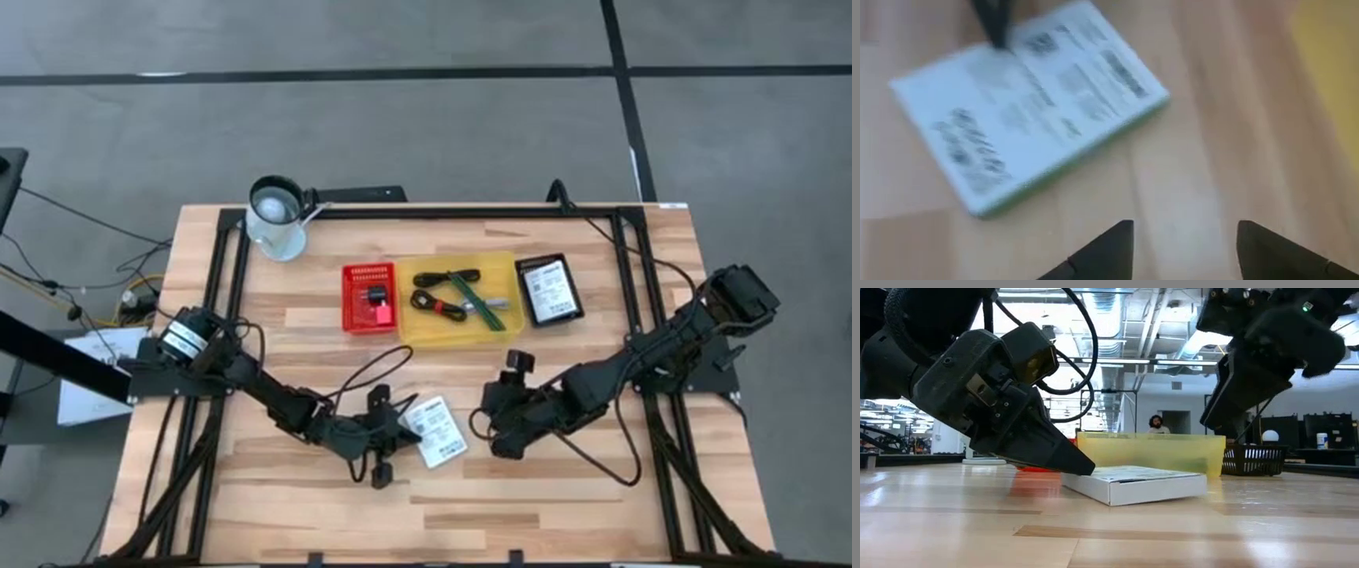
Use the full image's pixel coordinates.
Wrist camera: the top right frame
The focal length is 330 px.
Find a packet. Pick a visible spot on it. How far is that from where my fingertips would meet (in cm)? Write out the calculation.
Where the fingertips would meet: pixel (1188, 232), depth ≈ 10.9 cm
Packet: pixel (1028, 97), depth ≈ 18.0 cm
Ahead = object depth - fingertip depth = 18.0 - 10.9 = 7.1 cm
Right of the fingertips ≈ -8.1 cm
Down from the fingertips ≈ -6.2 cm
Straight-line distance = sqrt(ahead^2 + right^2 + down^2) = sqrt(7.1^2 + (-8.1)^2 + (-6.2)^2) = 12.4 cm
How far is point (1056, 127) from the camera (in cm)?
17.7
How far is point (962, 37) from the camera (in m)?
0.19
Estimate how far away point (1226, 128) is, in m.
0.20
